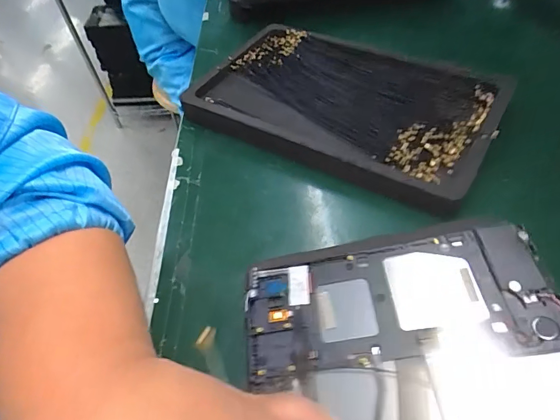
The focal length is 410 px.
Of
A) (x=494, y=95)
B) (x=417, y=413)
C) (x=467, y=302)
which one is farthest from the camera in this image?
(x=494, y=95)

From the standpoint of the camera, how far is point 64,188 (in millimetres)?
194

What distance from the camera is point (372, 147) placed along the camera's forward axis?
0.32 meters

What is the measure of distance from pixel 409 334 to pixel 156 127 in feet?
5.11

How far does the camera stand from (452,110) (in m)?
0.33

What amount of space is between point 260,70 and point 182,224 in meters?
0.18

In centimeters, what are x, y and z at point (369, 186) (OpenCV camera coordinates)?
(6.5, -1.7, 29.6)

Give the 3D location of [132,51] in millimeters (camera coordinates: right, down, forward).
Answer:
(-502, -540, 1384)

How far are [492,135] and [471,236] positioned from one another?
125 millimetres

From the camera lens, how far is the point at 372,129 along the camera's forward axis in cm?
32.7

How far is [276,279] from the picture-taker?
0.746 feet

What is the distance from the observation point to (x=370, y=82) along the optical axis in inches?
14.22

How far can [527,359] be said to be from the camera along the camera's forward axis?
0.586 ft

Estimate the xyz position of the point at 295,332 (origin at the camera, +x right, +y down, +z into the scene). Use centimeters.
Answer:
(0.8, 6.3, 20.8)

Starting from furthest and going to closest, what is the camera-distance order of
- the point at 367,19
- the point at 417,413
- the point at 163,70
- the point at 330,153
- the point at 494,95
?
the point at 163,70 → the point at 367,19 → the point at 494,95 → the point at 330,153 → the point at 417,413

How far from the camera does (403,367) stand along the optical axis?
0.19m

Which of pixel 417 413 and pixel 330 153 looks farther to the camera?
pixel 330 153

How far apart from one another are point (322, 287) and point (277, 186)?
0.11m

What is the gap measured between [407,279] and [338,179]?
0.11 meters

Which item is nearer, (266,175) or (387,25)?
(266,175)

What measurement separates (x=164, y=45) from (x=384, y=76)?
0.57 m

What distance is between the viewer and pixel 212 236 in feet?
0.93

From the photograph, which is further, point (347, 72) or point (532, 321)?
point (347, 72)
